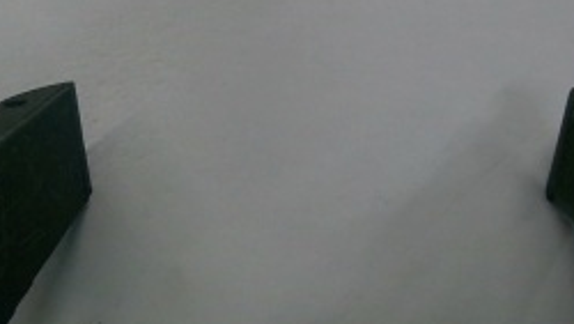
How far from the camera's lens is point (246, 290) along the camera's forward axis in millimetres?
94

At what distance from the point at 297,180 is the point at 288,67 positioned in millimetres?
26

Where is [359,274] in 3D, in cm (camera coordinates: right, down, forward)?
(1.4, 2.1, 9.6)

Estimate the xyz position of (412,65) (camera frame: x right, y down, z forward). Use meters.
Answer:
(0.028, -0.022, 0.111)

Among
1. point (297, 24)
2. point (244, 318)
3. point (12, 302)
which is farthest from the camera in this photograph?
point (297, 24)

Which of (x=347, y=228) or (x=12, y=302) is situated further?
(x=347, y=228)

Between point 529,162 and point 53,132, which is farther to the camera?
point 529,162

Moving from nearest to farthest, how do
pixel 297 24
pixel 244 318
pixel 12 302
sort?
pixel 12 302
pixel 244 318
pixel 297 24

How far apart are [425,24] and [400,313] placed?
6.5 centimetres

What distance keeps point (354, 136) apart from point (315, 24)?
0.096ft

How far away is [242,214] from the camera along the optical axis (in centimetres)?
9.9

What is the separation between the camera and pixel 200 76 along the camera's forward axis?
0.108m

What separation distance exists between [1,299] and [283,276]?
4.7 centimetres

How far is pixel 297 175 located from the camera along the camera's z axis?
102mm

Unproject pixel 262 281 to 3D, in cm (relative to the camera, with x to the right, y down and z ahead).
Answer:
(-0.4, 2.2, 9.5)

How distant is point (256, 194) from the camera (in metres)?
0.100

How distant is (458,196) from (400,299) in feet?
0.079

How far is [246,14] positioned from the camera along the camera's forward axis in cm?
11.5

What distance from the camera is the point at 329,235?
0.098 m

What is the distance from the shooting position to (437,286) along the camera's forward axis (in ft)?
0.313

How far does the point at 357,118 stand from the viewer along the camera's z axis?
106 mm

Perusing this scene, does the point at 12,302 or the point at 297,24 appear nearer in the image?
the point at 12,302

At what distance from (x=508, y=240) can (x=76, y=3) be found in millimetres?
108
